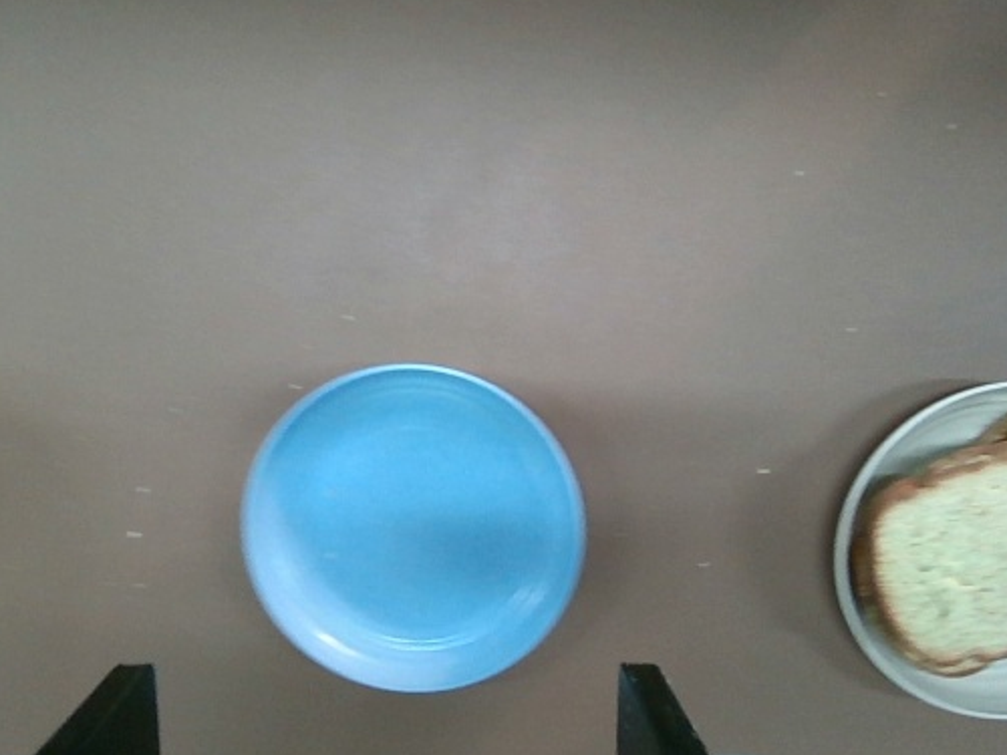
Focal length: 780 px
Seen in the photo, is the bread positioned left or right of the blue plate near (413, 516)? Right.
So the gripper opens to 10 cm. Is the blue plate near (413, 516) narrow enough for it? (Y/N) N.
